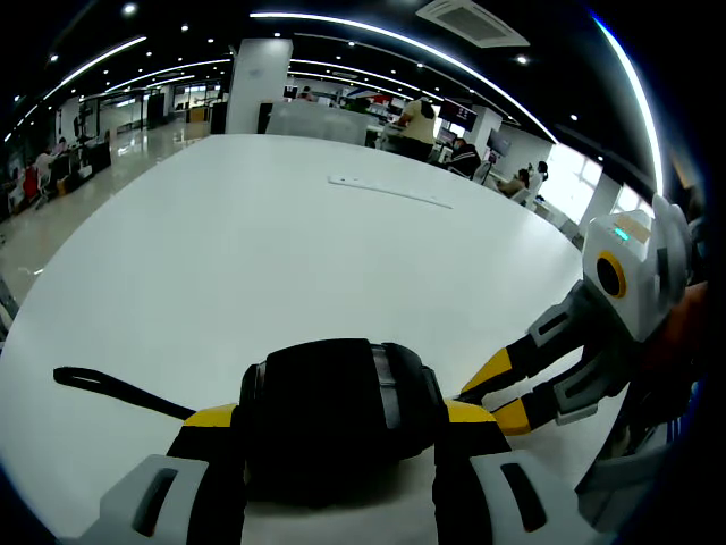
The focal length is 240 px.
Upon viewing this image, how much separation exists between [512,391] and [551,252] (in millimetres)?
587

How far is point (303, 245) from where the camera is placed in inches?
10.11

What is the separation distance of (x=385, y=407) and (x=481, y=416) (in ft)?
0.157

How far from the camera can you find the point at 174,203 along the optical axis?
0.278 m

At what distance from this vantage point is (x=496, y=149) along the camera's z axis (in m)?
4.634

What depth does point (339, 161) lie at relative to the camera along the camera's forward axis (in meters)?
0.553

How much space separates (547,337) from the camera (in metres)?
0.131

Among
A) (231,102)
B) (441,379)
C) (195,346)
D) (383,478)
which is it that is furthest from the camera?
(231,102)

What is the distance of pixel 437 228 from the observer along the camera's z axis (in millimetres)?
370

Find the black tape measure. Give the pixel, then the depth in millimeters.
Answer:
(328, 414), 63 millimeters

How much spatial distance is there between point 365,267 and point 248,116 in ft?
17.066

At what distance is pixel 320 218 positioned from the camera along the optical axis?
12.15 inches

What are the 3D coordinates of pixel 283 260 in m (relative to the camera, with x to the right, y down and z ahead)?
(-0.067, -0.027, 0.233)

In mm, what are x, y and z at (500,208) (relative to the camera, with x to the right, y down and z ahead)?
(500, -264, 657)

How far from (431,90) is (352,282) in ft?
22.532

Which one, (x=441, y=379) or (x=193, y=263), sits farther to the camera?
(x=193, y=263)

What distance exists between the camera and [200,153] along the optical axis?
482mm

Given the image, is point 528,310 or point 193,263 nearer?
point 193,263
